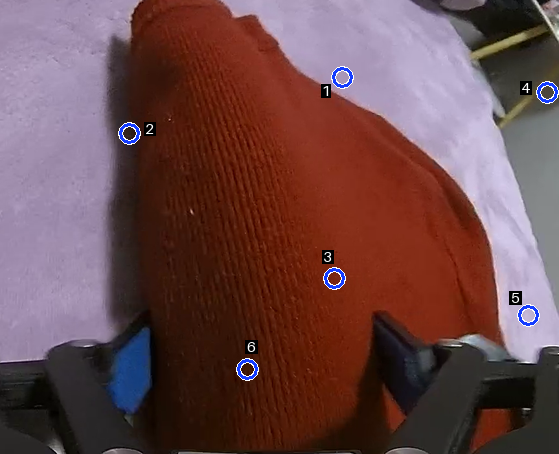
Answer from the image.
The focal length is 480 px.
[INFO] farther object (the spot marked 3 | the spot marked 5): The spot marked 5
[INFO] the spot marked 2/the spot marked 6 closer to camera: The spot marked 6
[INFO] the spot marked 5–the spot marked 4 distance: 75 inches
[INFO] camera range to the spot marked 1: 14 inches
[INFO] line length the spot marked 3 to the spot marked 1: 10 inches
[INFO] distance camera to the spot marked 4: 75 inches
